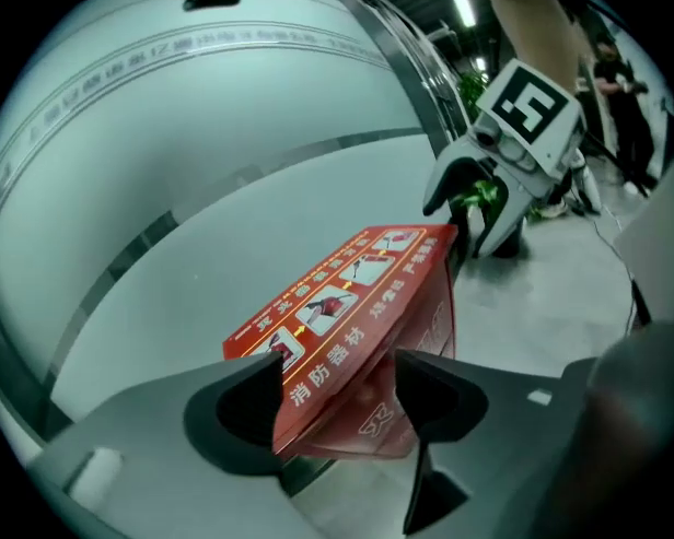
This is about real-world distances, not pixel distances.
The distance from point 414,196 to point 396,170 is 166 millimeters.
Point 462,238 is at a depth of 992 millimeters.
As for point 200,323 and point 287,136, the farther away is point 287,136.
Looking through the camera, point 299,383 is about 122 millimeters away.
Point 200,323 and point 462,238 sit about 1411 millimeters from each other.
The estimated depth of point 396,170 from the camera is 633 millimeters.
